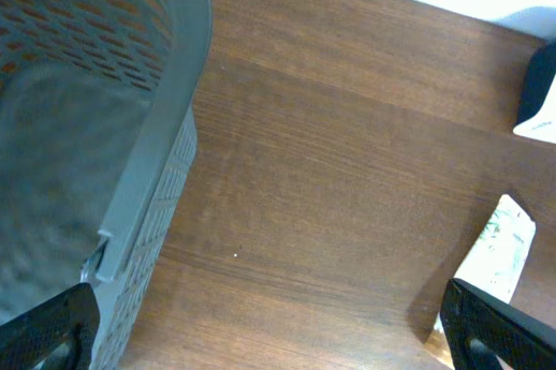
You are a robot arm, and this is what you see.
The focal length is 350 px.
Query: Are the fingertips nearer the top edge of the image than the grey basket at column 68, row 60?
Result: no
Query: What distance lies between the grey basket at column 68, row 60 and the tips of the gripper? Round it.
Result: about 42 cm
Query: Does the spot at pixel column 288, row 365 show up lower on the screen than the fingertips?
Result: yes
